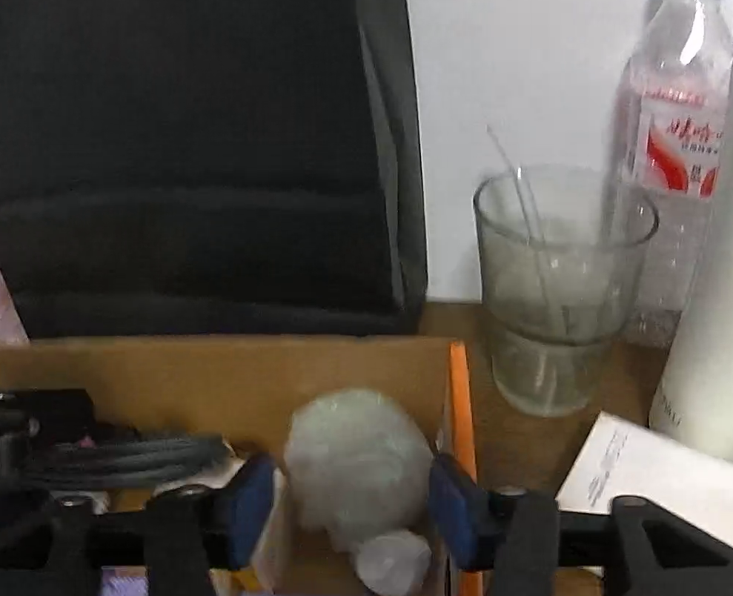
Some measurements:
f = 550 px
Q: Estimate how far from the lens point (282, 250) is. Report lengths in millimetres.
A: 249 mm
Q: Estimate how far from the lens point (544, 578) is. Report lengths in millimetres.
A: 64 mm
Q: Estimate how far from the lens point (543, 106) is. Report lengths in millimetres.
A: 295 mm
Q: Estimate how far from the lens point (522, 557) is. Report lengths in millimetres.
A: 70 mm
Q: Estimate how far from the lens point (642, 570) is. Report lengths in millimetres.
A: 62 mm
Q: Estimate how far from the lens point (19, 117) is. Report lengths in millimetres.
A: 238 mm
